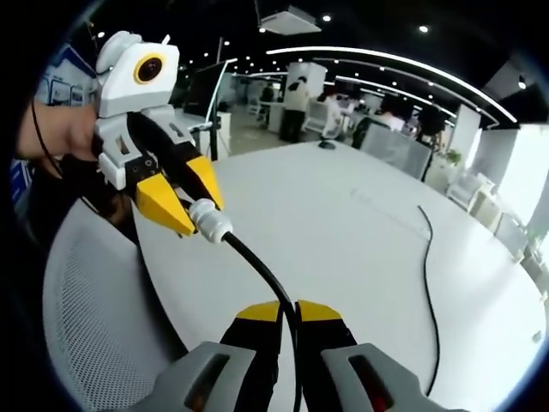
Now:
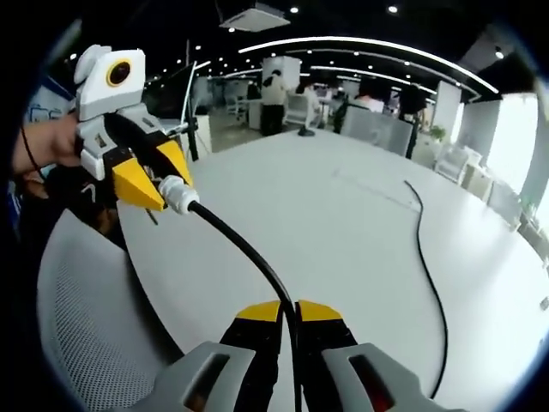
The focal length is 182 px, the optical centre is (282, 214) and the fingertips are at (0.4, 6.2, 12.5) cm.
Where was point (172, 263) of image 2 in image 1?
[187, 266]
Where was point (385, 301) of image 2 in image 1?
[387, 323]
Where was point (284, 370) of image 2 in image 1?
[284, 370]
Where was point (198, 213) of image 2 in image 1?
[228, 242]
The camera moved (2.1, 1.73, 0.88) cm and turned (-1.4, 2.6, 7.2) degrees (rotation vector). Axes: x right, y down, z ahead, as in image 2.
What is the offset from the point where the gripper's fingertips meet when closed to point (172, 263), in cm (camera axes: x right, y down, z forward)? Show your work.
Match in image 1: (187, 266)
Lens distortion: too large to triangulate
Estimated depth ≈ 26.5 cm
Right of the camera ≈ -18.9 cm
Down from the camera ≈ 8.5 cm
From the fingertips = (right, down, depth) - fingertips = (-18.9, 8.5, 26.5) - (0.4, 6.2, 12.5) = (-19.3, 2.3, 14.0) cm
Between the fingers? no
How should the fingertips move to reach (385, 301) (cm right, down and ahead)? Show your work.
Match in image 1: (387, 323)
Lens distortion: too large to triangulate
Estimated depth ≈ 22.6 cm
Right of the camera ≈ 16.0 cm
Down from the camera ≈ 13.6 cm
From the fingertips = (right, down, depth) - fingertips = (16.0, 13.6, 22.6) - (0.4, 6.2, 12.5) = (15.6, 7.4, 10.1) cm
Between the fingers? no
